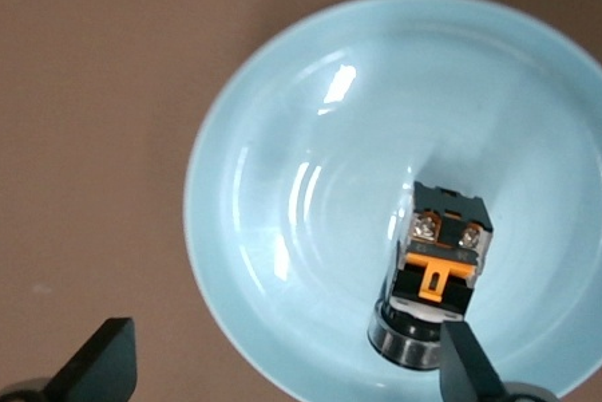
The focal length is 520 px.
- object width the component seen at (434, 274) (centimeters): 3.0
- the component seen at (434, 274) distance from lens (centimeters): 19.1
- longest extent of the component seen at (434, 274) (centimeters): 6.9
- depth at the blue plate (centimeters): 20.6
